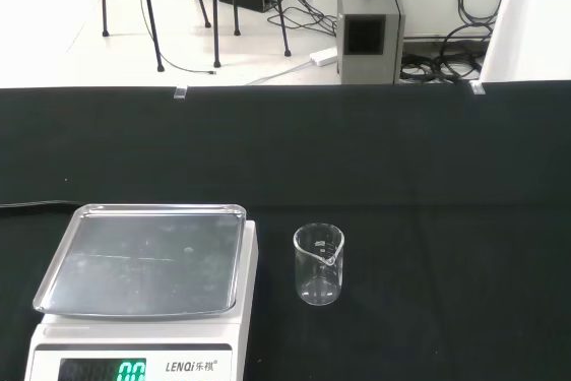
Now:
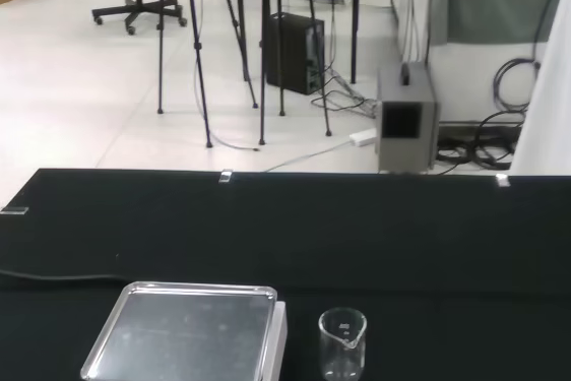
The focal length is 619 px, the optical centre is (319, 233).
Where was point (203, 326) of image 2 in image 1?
[167, 249]
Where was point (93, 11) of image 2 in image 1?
out of view
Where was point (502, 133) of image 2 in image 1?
[467, 48]
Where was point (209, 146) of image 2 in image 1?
[161, 70]
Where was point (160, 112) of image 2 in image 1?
[105, 34]
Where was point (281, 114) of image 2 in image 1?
[236, 33]
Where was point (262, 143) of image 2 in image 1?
[218, 66]
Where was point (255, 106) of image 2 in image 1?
[208, 25]
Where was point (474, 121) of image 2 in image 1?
[439, 36]
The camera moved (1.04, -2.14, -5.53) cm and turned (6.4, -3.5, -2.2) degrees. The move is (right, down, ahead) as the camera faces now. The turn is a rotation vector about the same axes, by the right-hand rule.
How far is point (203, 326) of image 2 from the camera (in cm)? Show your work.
Same point in image 1: (167, 249)
Lens distortion: small
Corrected for the turn = (167, 249) rotated by (-6.4, 3.5, 2.2) degrees = (204, 313)
Disparity in y = 313 - 326 = -13 px
Pixels from centre = 313 - 233 = 80 px
Depth = (focal length * move down - pixels from centre * move ahead) / disparity = (619 * (-2.14) - 80 * (-5.53)) / (-13) = (-1324.66 - (-442.4)) / (-13) = -882.26 / (-13) = 67.9 cm
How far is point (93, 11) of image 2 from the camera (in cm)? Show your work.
Same point in image 1: out of view, so can't triangulate
Depth: about 420.2 cm
